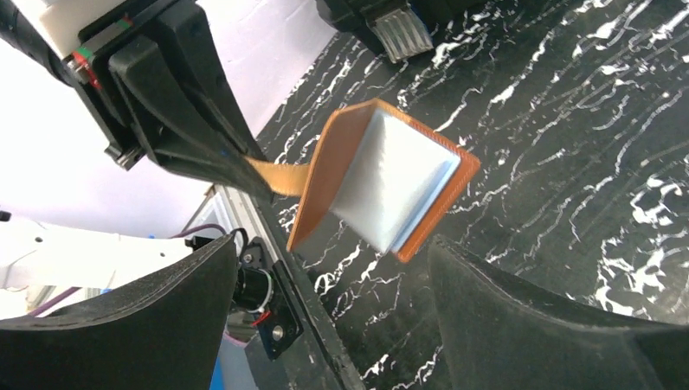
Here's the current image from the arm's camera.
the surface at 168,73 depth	7.1 in
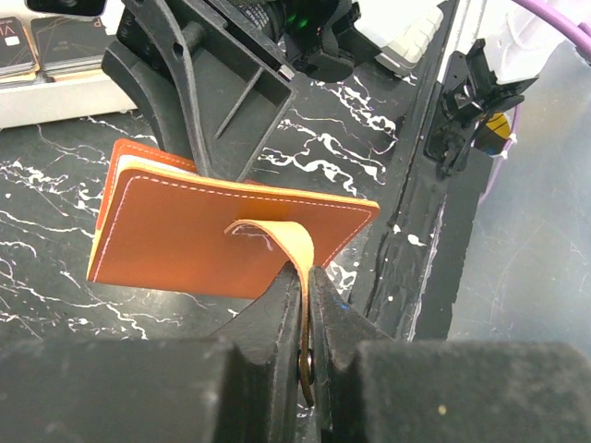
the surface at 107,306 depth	17.7 in
